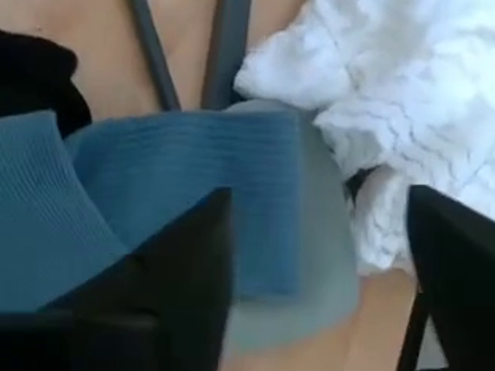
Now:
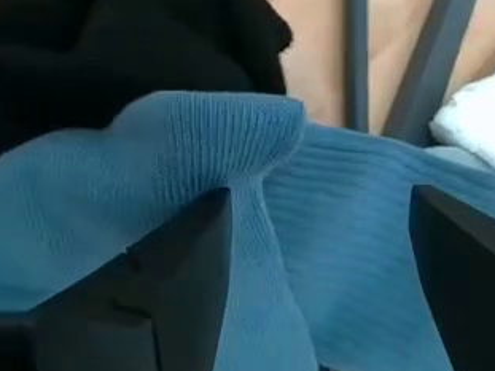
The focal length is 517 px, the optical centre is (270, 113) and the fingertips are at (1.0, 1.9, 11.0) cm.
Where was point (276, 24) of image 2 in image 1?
[59, 54]
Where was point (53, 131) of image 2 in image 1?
out of view
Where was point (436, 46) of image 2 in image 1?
[225, 26]
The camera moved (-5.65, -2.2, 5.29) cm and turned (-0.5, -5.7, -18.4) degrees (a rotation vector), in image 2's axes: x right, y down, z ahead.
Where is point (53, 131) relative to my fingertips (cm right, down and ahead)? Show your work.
In image 1: out of view, so can't triangulate
Estimated depth ≈ 12.7 cm
Right of the camera = (x - centre x) · depth / focal length = (53 - 270) · 12.7 / 517 = -5.3 cm
Down from the camera = (y - centre y) · depth / focal length = (131 - 113) · 12.7 / 517 = 0.4 cm
Offset = (right, down, depth) - fingertips = (-5.3, 0.4, 12.7) - (1.0, 1.9, 11.0) = (-6.3, -1.5, 1.7) cm
Would closing now pinch that exact spot? no
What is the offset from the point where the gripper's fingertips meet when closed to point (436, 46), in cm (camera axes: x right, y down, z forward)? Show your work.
In image 1: (225, 26)
Lens distortion: small
With the camera's turn undone = (225, 26) rotated by (0.5, 5.7, 18.4) degrees = (306, 20)
Disparity in x = 306 - 436 = -130 px
Pixels from centre = 306 - 270 = 36 px
Depth = (focal length · move right - pixels from centre · move ahead) / disparity = (517 · (-5.65) - 36 · 5.29) / (-130) = (-2921.05 - 190.44) / (-130) = -3111.49 / (-130) = 23.9 cm
Right of the camera = (x - centre x) · depth / focal length = (436 - 270) · 23.9 / 517 = 7.7 cm
Down from the camera = (y - centre y) · depth / focal length = (46 - 113) · 23.9 / 517 = -3.1 cm
Offset = (right, down, depth) - fingertips = (7.7, -3.1, 23.9) - (1.0, 1.9, 11.0) = (6.7, -5.0, 12.9) cm
Would closing now pinch that exact spot? no
